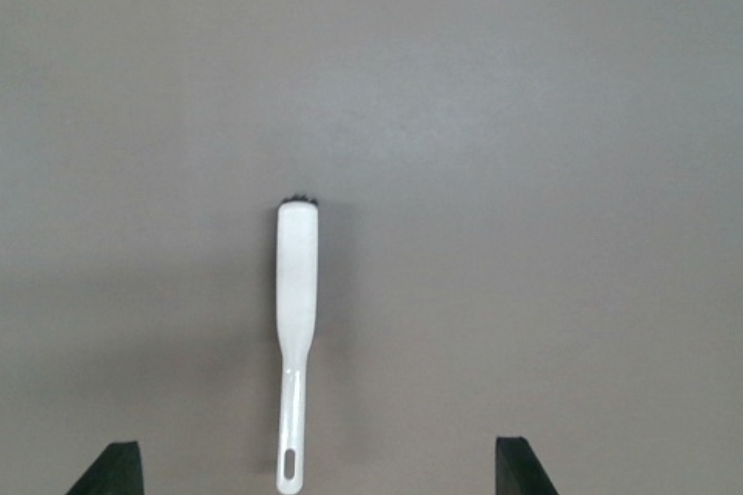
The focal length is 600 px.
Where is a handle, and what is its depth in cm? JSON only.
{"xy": [295, 376], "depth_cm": 59.0}
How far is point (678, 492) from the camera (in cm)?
67.7
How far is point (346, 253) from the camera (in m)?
0.628
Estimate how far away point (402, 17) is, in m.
0.606
